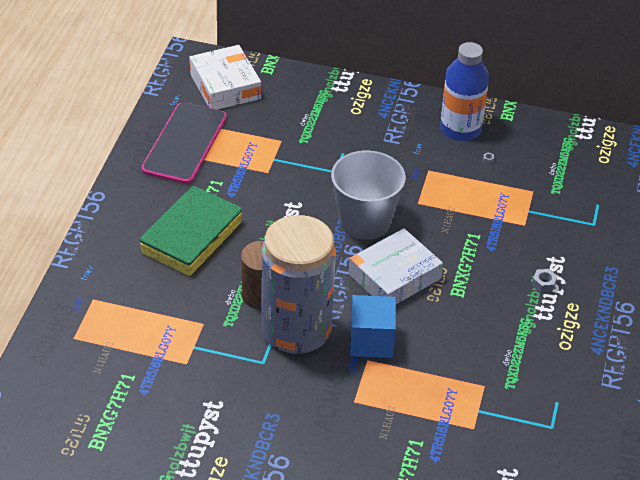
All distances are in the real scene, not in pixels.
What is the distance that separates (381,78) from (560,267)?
1.330 feet

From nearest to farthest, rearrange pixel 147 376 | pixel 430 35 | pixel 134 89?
pixel 147 376 → pixel 430 35 → pixel 134 89

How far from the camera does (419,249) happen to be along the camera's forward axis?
1922 mm

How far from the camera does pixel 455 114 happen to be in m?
2.075

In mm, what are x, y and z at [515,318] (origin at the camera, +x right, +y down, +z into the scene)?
(229, 92, 1887)

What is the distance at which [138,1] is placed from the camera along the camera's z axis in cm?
332.8

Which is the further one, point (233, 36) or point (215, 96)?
point (233, 36)

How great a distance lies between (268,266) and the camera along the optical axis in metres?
1.753

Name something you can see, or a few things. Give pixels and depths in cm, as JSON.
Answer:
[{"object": "sponge", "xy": [191, 230], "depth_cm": 193.8}]

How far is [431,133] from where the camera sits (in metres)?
2.112

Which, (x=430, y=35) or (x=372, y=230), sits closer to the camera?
(x=372, y=230)

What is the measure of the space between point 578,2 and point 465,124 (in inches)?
13.61

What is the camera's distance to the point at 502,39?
2.387 metres

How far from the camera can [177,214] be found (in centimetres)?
195.6

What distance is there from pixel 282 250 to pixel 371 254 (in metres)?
0.200

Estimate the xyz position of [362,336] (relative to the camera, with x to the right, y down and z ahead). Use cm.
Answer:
(4.8, 10.9, 181.4)

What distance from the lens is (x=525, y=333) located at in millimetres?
1871

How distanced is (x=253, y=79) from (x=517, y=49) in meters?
0.468
